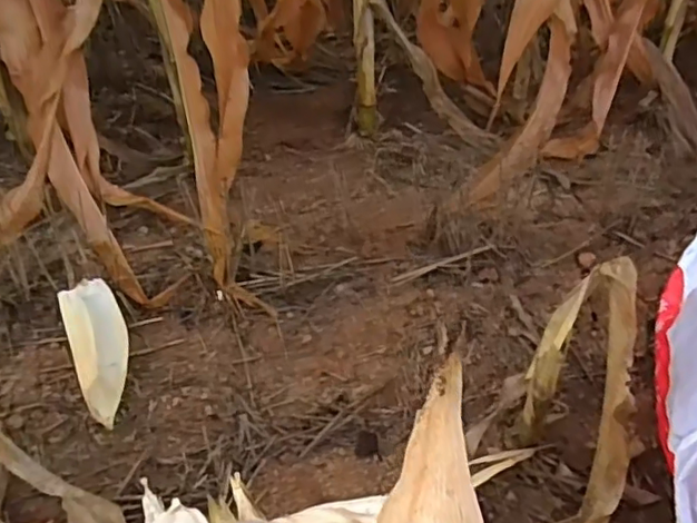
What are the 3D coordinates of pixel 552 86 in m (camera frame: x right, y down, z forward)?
(0.348, -0.299, 1.135)

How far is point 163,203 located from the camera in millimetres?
1126

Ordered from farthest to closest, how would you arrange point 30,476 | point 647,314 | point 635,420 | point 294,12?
1. point 294,12
2. point 647,314
3. point 635,420
4. point 30,476

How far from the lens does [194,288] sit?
100.8 centimetres

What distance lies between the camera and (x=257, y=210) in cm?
114.4

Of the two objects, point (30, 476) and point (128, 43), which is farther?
point (128, 43)

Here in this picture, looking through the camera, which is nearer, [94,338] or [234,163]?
[94,338]

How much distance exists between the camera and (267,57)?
145.6 cm

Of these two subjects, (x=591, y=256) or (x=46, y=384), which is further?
(x=591, y=256)

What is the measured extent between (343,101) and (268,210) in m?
0.346

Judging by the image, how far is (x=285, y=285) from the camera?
1012 millimetres

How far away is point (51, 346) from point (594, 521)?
2.420 ft

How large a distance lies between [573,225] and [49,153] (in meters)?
0.854

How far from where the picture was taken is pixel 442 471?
23.1 cm

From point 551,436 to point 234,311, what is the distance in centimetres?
47.1

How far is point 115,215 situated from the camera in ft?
3.673

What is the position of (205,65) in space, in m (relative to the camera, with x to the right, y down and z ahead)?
(-0.225, -0.309, 1.048)

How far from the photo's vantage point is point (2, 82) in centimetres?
107.7

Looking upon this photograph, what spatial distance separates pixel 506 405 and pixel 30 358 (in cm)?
63.7

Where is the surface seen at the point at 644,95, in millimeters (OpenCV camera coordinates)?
(572, -322, 1289)

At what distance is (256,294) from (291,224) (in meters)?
0.176

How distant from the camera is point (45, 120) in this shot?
1.045 metres

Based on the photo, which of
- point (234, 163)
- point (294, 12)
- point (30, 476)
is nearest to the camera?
point (30, 476)
